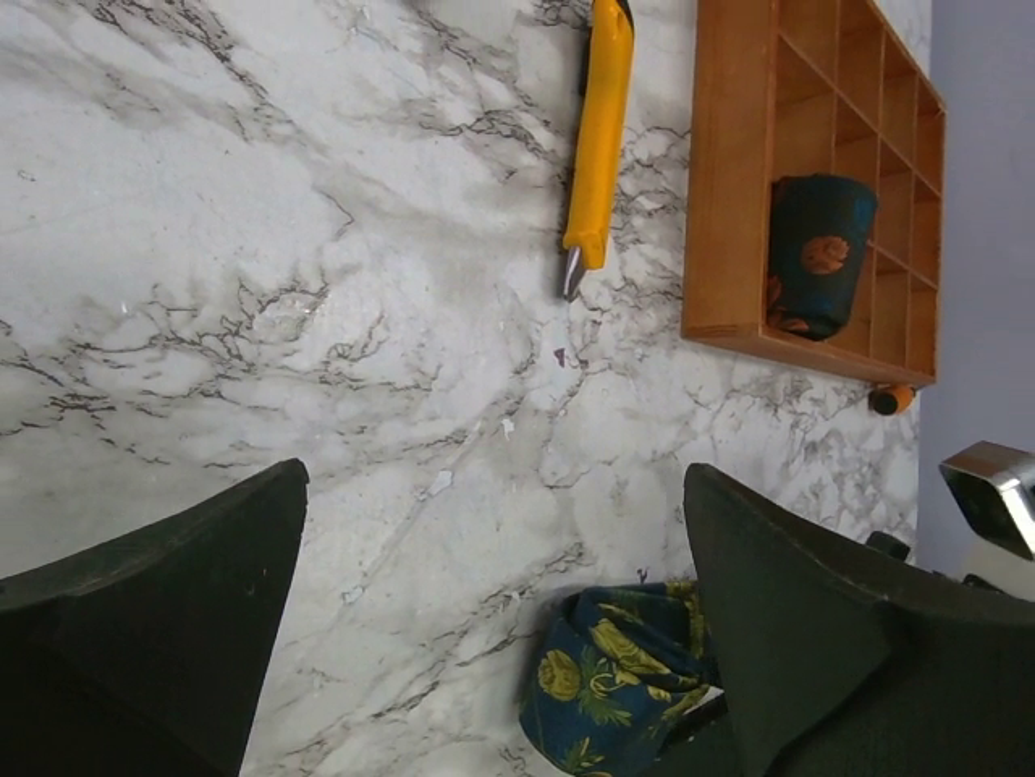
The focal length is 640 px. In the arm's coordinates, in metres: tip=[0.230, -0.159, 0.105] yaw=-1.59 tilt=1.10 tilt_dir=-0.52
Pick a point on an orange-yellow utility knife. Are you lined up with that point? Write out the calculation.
Orange-yellow utility knife: at (608, 73)
Spot straight below the gripper: (312, 455)
Offset right in the image ≈ 0.130 m
Offset up in the image ≈ 0.172 m
Image right, in the arm's axes = (cos(yaw), sin(yaw)) = (cos(-1.59), sin(-1.59)) = (-0.019, -1.000)
Image up, in the arm's axes = (-sin(yaw), cos(yaw)) = (1.000, -0.019)
Move = offset right * image right + offset up * image up = 0.130 * (-0.019, -1.000) + 0.172 * (1.000, -0.019) = (0.170, -0.133) m
Goal = tip + move = (0.230, -0.159) + (0.170, -0.133) = (0.400, -0.292) m
Length of the move = sqrt(0.170^2 + (-0.133)^2) = 0.216 m
Lined up (within 0.02 m)? 0.216 >= 0.02, so no
